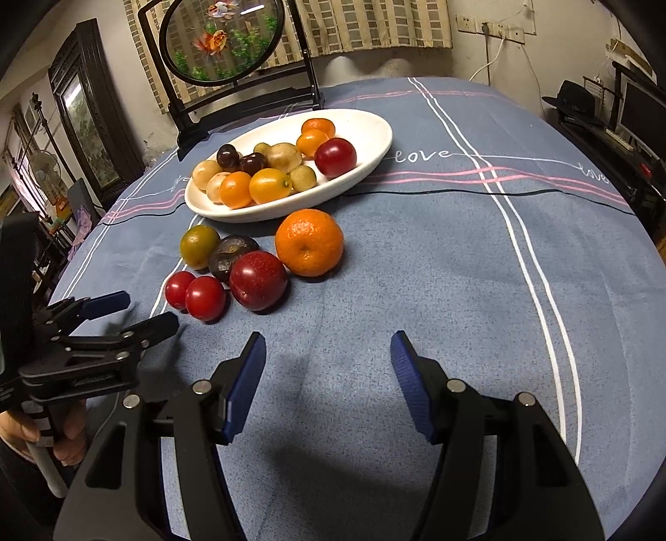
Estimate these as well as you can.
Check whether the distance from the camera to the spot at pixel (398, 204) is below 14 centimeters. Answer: no
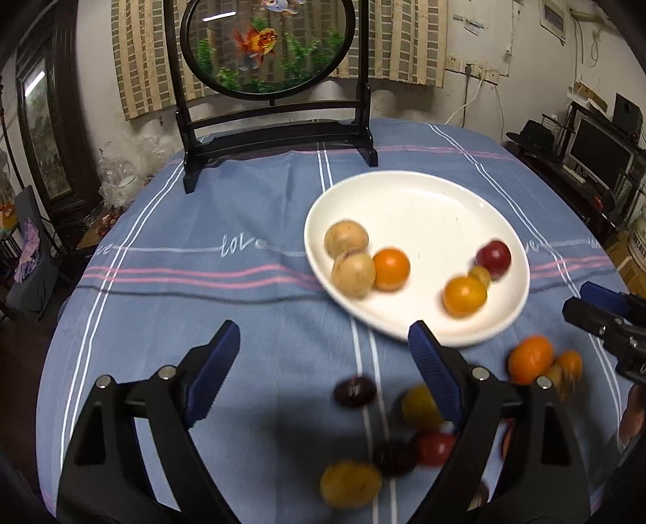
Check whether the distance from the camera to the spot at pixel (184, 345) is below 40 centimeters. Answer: yes
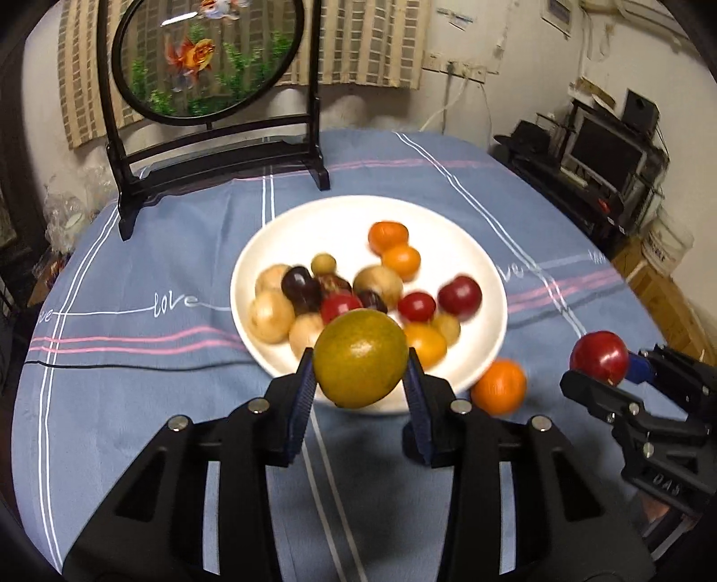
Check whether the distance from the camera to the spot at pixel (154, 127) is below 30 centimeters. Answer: no
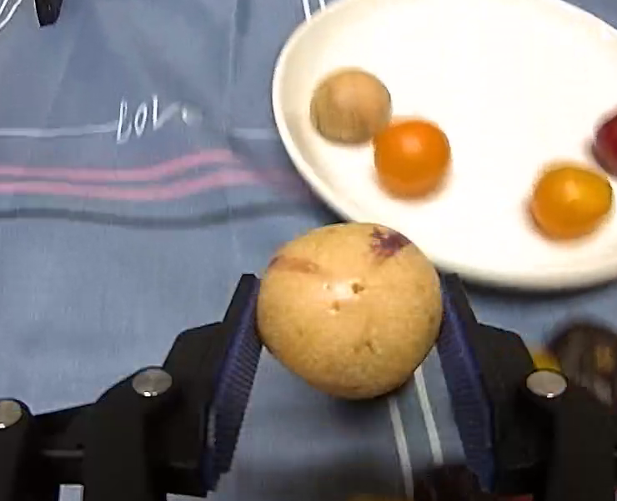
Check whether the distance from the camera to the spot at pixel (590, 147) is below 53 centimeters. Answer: yes
